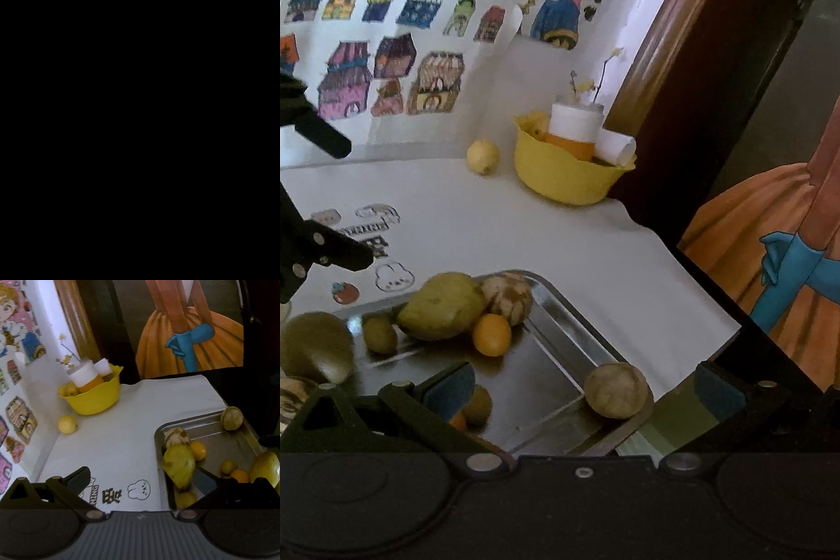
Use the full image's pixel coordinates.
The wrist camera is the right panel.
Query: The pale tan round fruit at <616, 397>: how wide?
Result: 50 mm
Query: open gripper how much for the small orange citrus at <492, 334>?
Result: 33 mm
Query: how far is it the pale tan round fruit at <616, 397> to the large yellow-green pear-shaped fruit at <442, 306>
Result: 150 mm
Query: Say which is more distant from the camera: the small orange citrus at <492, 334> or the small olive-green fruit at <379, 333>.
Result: the small orange citrus
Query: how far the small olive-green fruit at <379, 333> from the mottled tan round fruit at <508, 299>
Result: 113 mm
